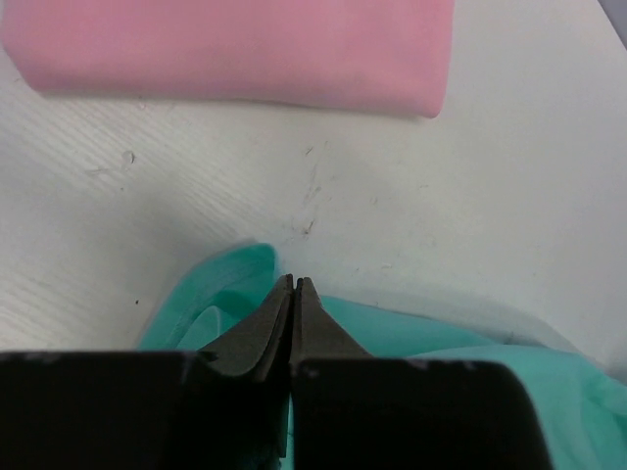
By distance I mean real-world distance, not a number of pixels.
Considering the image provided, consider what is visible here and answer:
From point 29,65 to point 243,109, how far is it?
90mm

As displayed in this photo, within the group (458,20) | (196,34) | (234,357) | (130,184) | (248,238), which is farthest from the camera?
(458,20)

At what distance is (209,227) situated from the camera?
0.197 m

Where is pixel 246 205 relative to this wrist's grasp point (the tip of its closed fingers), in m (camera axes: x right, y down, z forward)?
(-0.029, -0.035, 0.054)

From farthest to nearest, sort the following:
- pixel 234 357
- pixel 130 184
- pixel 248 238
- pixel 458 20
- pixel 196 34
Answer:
pixel 458 20, pixel 248 238, pixel 130 184, pixel 196 34, pixel 234 357

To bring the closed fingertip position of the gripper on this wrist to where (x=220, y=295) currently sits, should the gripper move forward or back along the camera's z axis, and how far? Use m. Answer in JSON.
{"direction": "forward", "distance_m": 0.046}

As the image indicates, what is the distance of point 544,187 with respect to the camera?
291mm

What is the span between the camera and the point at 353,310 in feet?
0.755

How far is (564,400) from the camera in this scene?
28.9 cm

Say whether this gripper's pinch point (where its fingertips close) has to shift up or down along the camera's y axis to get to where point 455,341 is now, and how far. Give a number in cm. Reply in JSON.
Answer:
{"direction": "down", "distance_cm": 4.9}

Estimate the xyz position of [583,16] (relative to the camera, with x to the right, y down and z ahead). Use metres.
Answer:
(0.206, -0.169, 0.289)

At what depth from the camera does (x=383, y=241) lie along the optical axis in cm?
23.9

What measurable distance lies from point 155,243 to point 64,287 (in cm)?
4.4

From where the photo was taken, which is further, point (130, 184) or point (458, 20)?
point (458, 20)

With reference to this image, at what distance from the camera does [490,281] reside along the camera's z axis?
0.278 metres

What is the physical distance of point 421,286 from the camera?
0.834 ft

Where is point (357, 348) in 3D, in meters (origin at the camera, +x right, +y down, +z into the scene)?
(0.010, 0.023, 0.080)

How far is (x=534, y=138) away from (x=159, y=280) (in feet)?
0.899

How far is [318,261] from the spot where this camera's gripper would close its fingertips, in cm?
7.4

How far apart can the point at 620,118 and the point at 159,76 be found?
14.21 inches

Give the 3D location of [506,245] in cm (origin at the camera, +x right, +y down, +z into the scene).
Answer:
(14.4, 0.4, 28.1)

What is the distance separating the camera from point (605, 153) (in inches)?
12.44

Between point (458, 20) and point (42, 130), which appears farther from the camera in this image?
point (458, 20)

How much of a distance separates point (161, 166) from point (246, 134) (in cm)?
4.6

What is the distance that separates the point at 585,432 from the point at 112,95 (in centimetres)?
39.2

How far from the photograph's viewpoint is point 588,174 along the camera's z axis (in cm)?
31.0

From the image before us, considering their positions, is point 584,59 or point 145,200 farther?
point 584,59
